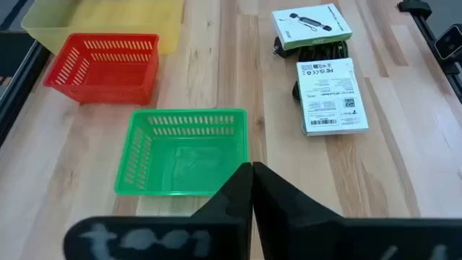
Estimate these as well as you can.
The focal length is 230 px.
To be in the horizontal centre of the wrist-camera image, the red basket at (103,71) would need to be nudged to the right.
For the red basket at (103,71) versus the green bin at (185,149) in the camera frame, the vertical direction is up.
The green bin at (185,149) is out of line with the gripper, and to fix that it must be moved in the image to the right.
